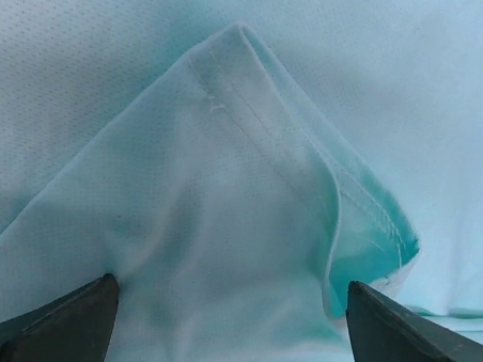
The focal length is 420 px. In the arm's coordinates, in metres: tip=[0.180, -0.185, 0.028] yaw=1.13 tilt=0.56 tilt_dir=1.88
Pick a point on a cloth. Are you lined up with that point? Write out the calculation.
Cloth: pixel (102, 126)
Where the gripper would land: (214, 265)
Error right in the image: about -0.033 m
Error up in the image: about 0.056 m
Image right, in the arm's axes = (cos(yaw), sin(yaw)) = (cos(1.13), sin(1.13)) = (0.427, 0.904)
Image up, in the arm's axes = (-sin(yaw), cos(yaw)) = (-0.904, 0.427)
Move = error right * image right + error up * image up = -0.033 * (0.427, 0.904) + 0.056 * (-0.904, 0.427) = (-0.065, -0.006) m
New position = tip + move = (0.180, -0.185) + (-0.065, -0.006) = (0.115, -0.191) m
Length of the move = sqrt((-0.065)^2 + (-0.006)^2) = 0.065 m
Lined up (within 0.02 m)? 0.065 >= 0.02, so no
